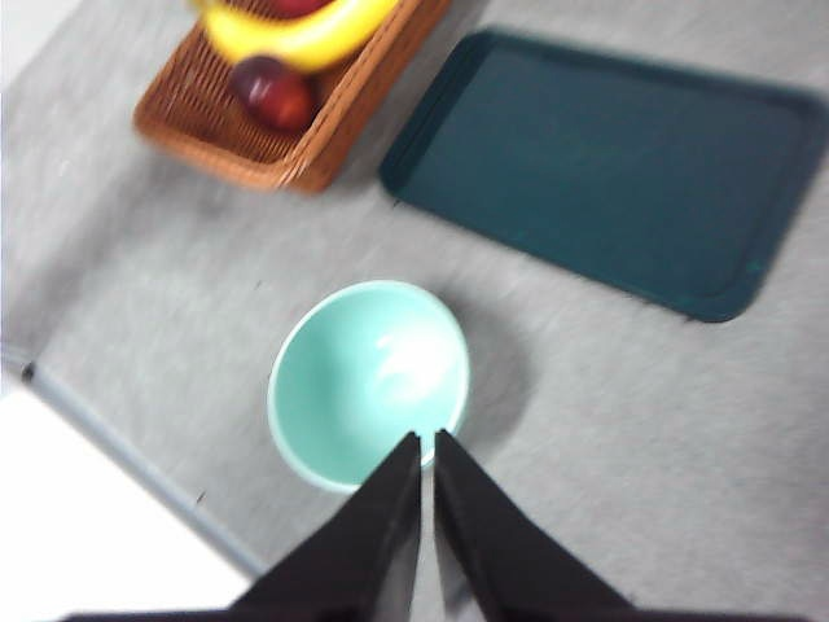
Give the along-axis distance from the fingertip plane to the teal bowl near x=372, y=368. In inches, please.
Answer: The teal bowl near x=372, y=368: 9.4 inches.
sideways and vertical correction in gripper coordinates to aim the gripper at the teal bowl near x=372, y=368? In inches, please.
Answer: It's 1.4 inches to the left and 4.0 inches down in the gripper's frame.
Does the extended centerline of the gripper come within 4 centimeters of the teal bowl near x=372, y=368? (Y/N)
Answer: N
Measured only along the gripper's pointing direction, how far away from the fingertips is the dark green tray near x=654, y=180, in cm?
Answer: Close to 27.0 centimeters.
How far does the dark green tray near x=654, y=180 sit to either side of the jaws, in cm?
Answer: My estimate is 14.5 centimeters to the right.
